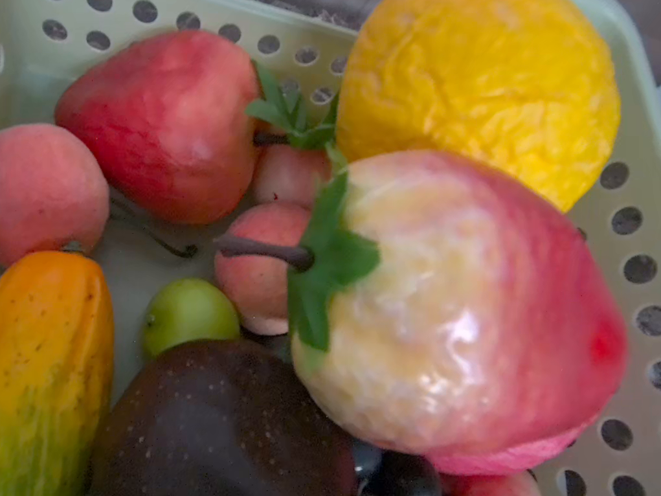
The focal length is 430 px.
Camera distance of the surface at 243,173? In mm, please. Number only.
137
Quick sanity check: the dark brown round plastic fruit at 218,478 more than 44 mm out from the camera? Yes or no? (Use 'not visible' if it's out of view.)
Yes.
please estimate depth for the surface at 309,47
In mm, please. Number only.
161
